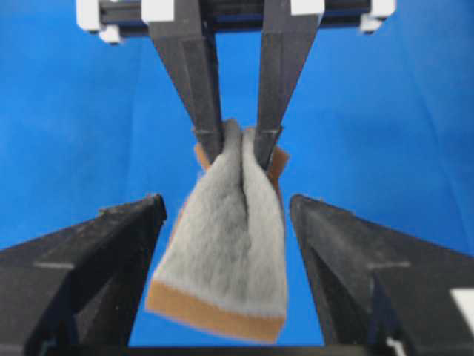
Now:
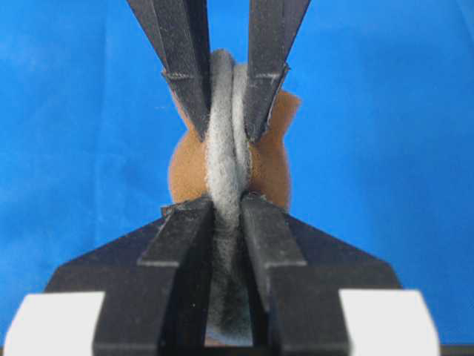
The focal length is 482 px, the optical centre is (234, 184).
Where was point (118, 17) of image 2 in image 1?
[144, 99]
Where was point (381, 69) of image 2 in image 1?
[364, 141]
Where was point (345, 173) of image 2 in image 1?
hidden
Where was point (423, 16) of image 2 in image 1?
[397, 100]
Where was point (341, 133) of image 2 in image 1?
[331, 192]
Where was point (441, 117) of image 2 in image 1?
[415, 180]
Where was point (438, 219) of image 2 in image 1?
hidden
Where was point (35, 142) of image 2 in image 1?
[73, 199]
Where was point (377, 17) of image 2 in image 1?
[359, 100]
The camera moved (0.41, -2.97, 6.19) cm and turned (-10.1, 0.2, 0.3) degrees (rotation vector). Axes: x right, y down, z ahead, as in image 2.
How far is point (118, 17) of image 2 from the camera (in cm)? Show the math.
Match in image 1: (144, 99)
Lens distortion: small
Without the rotation = (144, 99) rotated by (10.1, -0.2, -0.3) degrees = (137, 8)
Shift in x = 137 − 118 = 19 px
Pixels from centre = 137 − 234 = -97 px
Depth = (focal length × move right − pixels from centre × move ahead) / shift = (482 × 0.41 − (-97) × 6.19) / 19 = (197.62 − (-600.43)) / 19 = 798.05 / 19 = 42.0 cm
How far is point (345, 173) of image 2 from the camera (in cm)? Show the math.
Match in image 1: hidden, so can't triangulate
Depth ≈ 34.4 cm
